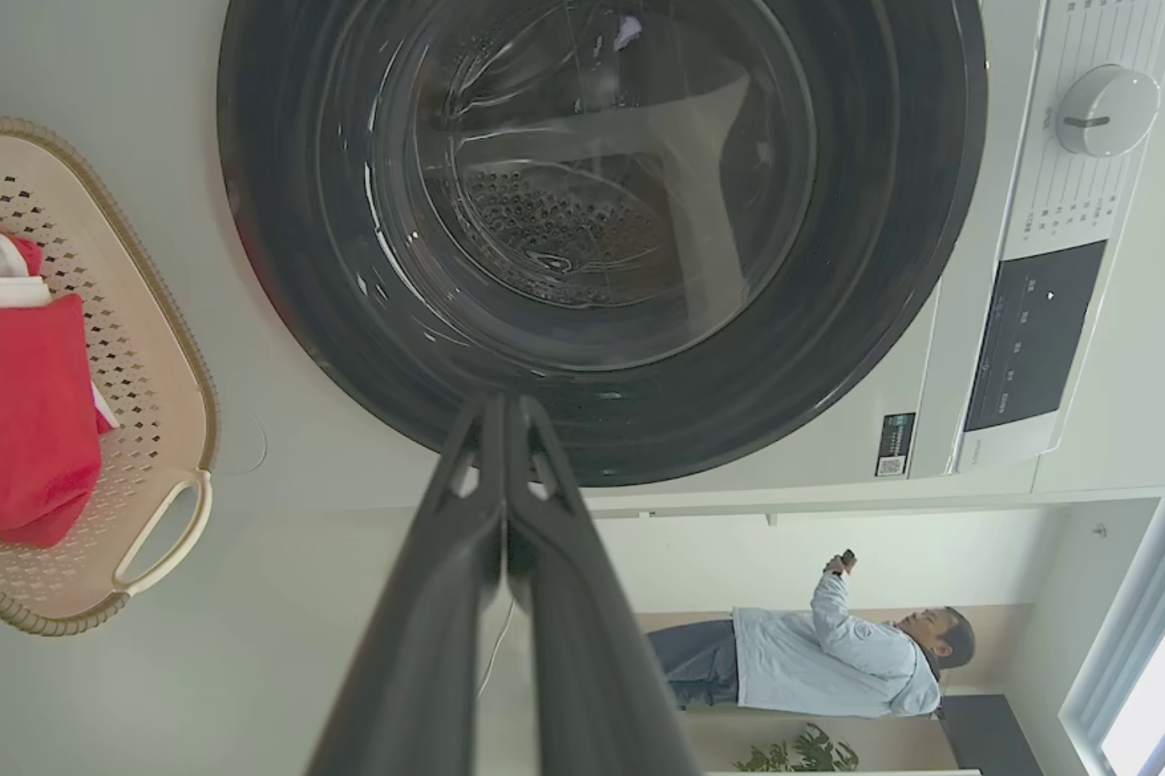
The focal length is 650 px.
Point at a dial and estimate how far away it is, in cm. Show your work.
Position in the image: (1107, 109)
Endpoints: (1090, 156), (1121, 67)
Size in the image = √((1121 − 1090)² + (156 − 67)²) = 94 px
Real size ≈ 4.2 cm
Distance = focal length × real size / size in the image = 650 × 4.2 / 94 = 29.0 cm
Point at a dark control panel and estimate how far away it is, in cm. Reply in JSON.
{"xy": [1032, 332], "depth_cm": 37.9}
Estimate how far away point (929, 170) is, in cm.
31.8
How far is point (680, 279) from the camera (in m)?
0.398
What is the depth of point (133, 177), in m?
0.358
